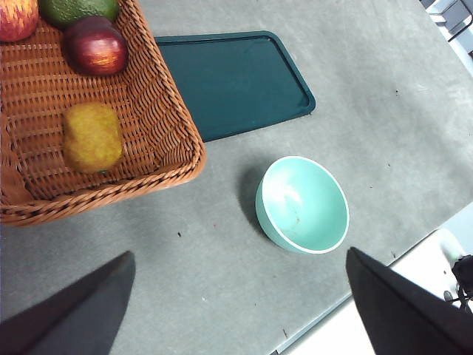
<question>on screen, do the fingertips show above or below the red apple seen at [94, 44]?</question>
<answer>Below.</answer>
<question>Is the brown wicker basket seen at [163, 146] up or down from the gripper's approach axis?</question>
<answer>Down.</answer>
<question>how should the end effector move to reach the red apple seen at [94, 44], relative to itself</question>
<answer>Left by 15.2 cm / up by 7.8 cm / forward by 26.5 cm.</answer>
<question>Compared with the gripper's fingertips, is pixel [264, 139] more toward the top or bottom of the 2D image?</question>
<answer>Top.</answer>
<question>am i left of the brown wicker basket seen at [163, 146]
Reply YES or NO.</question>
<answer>NO.</answer>
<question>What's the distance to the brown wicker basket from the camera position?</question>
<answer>Roughly 37.3 cm.</answer>
